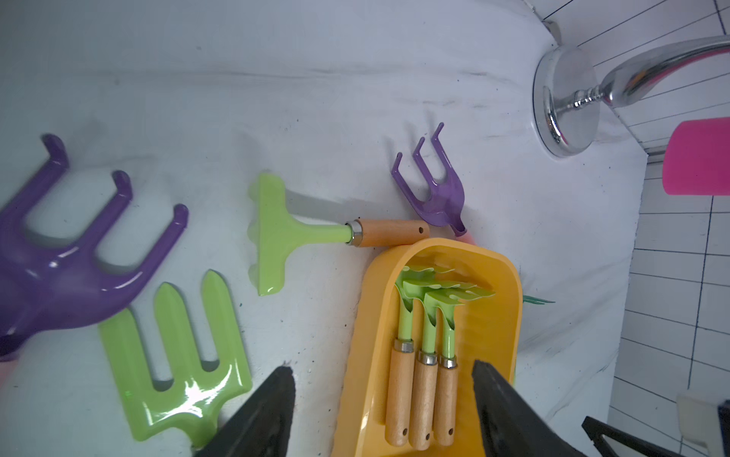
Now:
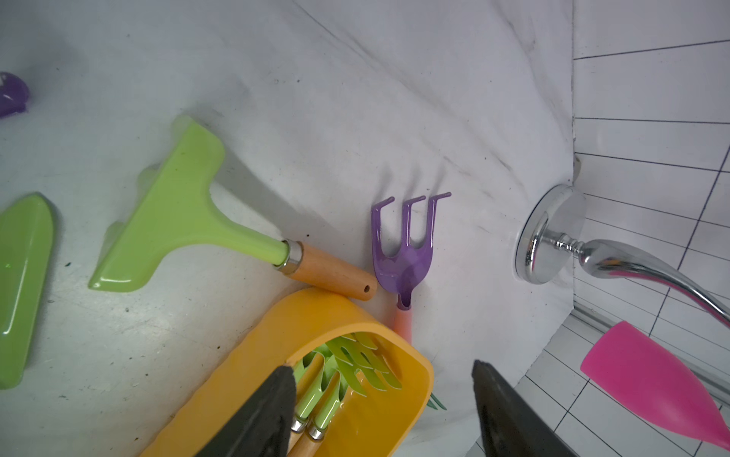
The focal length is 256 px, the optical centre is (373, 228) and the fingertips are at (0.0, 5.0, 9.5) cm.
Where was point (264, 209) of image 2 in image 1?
[322, 214]
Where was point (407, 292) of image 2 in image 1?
[456, 220]
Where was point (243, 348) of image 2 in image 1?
[359, 316]
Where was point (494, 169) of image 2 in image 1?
[472, 83]
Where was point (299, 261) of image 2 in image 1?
[361, 231]
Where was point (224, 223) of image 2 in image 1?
[305, 226]
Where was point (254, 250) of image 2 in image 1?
[331, 237]
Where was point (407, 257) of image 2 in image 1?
[441, 193]
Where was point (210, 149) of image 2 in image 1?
[276, 185]
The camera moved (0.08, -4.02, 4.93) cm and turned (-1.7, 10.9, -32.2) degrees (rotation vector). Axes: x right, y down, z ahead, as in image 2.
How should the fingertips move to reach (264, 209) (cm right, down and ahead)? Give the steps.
Match in image 1: (322, 214)
Lens distortion: small
Corrected for the turn = (322, 214) rotated by (1.7, -10.9, 32.2) degrees = (290, 165)
Parallax in y = 165 - 209 = -44 px
Pixels from centre = 165 - 228 = -63 px
Depth = (focal length * move down - pixels from centre * move ahead) / parallax = (256 * (-4.02) - (-63) * 4.93) / (-44) = (-1029.12 - (-310.59)) / (-44) = -718.53 / (-44) = 16.3 cm
Right of the camera = (x - centre x) * depth / focal length = (264 - 373) * 16.3 / 256 = -6.9 cm
Down from the camera = (y - centre y) * depth / focal length = (209 - 228) * 16.3 / 256 = -1.2 cm
From the fingertips = (right, down, depth) - fingertips = (-6.9, -1.2, 16.3) - (0.0, 5.0, 9.5) = (-6.9, -6.2, 6.8) cm
Between the fingers? no
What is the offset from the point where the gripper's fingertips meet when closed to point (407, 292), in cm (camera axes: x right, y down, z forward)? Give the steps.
Match in image 1: (456, 220)
Lens distortion: small, but non-square pixels can throw off triangulation
Depth by eye ~ 25.5 cm
Right of the camera ~ 3.3 cm
Down from the camera ~ 5.9 cm
From the fingertips = (right, down, depth) - fingertips = (3.3, 5.9, 25.5) - (0.0, 5.0, 9.5) = (3.3, 0.9, 16.0) cm
Between the fingers? no
